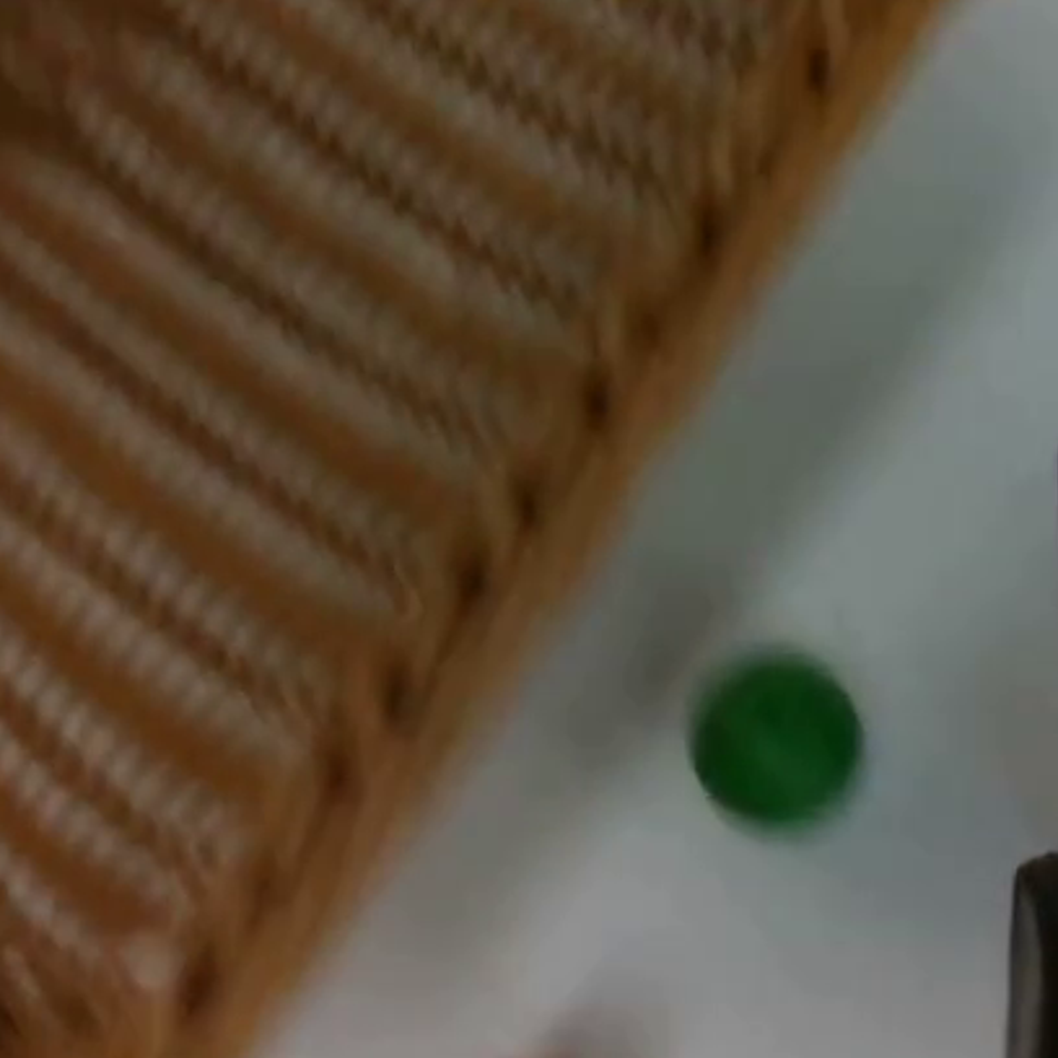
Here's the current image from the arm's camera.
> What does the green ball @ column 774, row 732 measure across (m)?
It measures about 0.042 m.
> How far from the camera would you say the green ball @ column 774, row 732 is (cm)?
About 38.6 cm.
